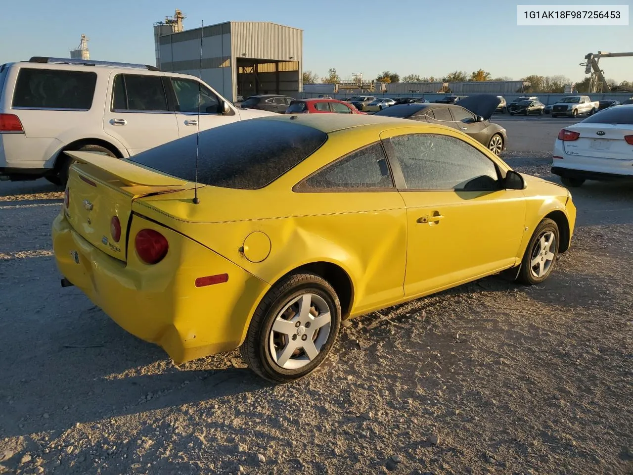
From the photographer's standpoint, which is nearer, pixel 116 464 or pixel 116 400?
pixel 116 464

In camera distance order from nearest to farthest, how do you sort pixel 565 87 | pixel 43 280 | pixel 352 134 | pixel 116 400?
1. pixel 116 400
2. pixel 352 134
3. pixel 43 280
4. pixel 565 87

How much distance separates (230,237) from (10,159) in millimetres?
5873

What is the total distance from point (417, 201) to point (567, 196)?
2.31 metres

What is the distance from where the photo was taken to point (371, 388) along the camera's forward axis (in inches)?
122

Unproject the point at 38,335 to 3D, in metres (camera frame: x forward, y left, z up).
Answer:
(3.54, 1.95, -0.69)

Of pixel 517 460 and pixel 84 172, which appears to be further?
pixel 84 172

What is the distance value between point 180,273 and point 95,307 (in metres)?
1.85

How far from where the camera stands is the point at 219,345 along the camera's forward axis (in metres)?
2.75

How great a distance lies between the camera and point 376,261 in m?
3.33

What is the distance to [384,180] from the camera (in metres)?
3.44

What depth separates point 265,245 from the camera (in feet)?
9.10

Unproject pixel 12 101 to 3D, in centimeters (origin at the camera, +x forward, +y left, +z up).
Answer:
(690, 416, 187)

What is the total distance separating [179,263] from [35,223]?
15.1ft

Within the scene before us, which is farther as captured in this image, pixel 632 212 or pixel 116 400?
pixel 632 212

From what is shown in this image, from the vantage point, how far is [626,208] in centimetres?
816

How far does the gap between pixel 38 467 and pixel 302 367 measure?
57.6 inches

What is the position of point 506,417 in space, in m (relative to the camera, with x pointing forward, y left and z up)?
(2.84, -1.07, -1.02)

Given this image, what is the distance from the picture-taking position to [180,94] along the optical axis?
8.38 m

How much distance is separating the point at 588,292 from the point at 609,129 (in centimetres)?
492

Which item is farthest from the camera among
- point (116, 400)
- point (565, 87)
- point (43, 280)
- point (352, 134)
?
point (565, 87)

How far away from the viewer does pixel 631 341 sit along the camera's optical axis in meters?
3.76

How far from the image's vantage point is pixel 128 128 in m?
7.73
